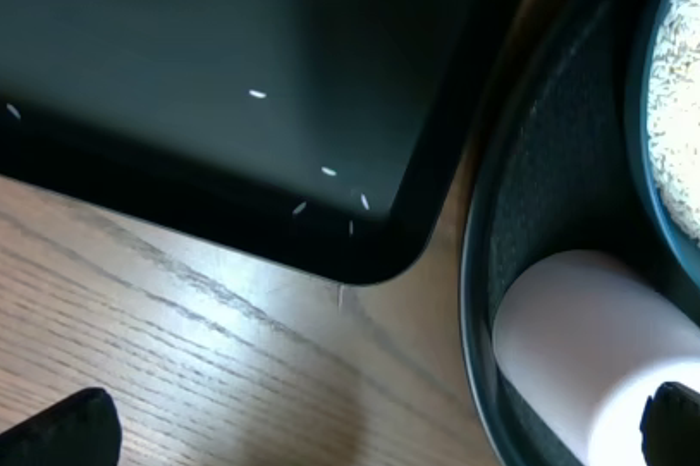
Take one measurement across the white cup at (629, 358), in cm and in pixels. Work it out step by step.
Physical span: about 6.2 cm
Opposite edges: (552, 429), (681, 311)
Span in the image = sqrt((681 - 552)^2 + (429 - 311)^2) = 175 px
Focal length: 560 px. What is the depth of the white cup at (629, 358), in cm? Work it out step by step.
Distance from the camera = focal length * physical span / span in the image = 560 * 6.2 / 175 = 19.8 cm
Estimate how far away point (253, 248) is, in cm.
21.3
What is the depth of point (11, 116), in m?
0.217
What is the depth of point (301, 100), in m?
0.223
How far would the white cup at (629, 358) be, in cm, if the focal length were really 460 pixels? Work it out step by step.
Distance from the camera = focal length * physical span / span in the image = 460 * 6.2 / 175 = 16.3 cm
